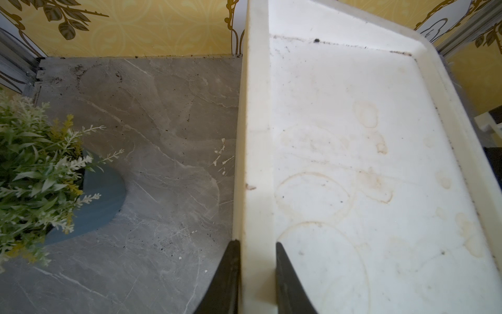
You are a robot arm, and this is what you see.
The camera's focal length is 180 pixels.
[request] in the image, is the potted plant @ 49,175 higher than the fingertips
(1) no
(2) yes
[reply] 2
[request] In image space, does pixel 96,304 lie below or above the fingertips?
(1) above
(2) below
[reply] 2
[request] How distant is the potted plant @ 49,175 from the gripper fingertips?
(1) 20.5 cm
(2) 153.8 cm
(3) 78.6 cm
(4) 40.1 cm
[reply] 1
